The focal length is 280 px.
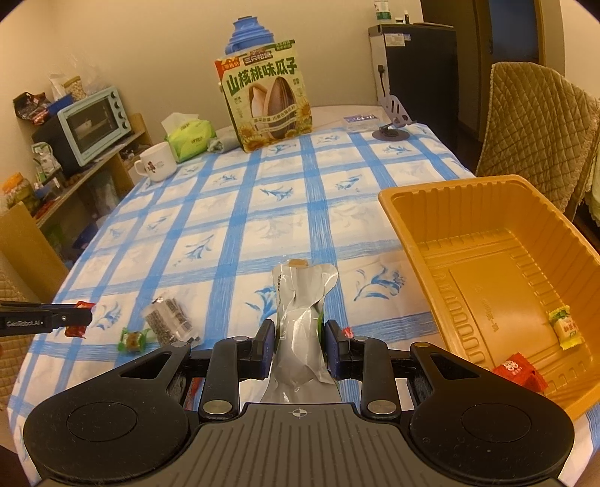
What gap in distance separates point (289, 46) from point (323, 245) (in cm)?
50.2

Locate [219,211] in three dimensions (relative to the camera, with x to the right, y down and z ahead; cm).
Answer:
(-13.4, -7.9, 45.6)

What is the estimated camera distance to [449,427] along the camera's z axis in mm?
45

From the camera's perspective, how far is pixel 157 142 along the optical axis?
1340 millimetres

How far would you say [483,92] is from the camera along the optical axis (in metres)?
1.884

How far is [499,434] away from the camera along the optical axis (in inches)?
1.54

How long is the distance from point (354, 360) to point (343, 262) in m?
0.230

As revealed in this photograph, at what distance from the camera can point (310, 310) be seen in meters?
0.142

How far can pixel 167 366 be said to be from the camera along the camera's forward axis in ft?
0.233

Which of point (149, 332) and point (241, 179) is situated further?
point (241, 179)

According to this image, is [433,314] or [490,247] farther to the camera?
[490,247]

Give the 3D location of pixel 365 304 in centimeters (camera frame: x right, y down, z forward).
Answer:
(6.5, 4.5, 26.8)

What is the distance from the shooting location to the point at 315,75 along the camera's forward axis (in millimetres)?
1101

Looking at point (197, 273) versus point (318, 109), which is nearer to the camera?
point (197, 273)

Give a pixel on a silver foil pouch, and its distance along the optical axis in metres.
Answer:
[303, 322], 0.135 metres

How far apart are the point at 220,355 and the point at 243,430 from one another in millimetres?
35

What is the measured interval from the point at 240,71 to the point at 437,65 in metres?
0.770

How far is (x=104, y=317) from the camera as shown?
323 millimetres
